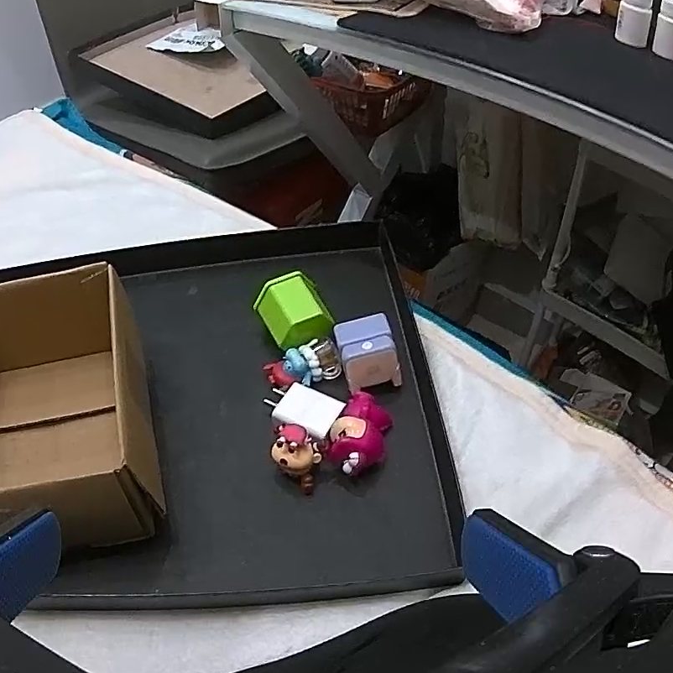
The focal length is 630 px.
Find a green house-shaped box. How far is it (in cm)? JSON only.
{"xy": [289, 305], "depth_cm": 48.8}
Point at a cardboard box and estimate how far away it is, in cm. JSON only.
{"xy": [33, 411], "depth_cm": 48.7}
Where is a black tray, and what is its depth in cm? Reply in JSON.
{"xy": [242, 536], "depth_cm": 41.6}
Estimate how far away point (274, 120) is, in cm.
84.3
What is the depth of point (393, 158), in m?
0.894
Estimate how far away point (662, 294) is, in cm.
72.6
